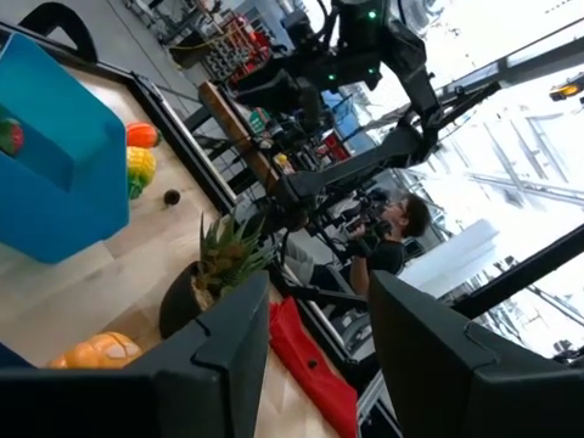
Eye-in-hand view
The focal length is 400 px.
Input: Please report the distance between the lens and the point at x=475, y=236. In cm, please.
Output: about 411.4 cm
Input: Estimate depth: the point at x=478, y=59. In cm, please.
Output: about 351.9 cm
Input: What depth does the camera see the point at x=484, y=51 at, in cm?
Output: about 344.3 cm
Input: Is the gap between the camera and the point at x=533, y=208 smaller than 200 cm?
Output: no
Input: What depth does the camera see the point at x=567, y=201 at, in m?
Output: about 3.768 m
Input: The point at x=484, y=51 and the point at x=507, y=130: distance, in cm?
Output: about 110.8 cm
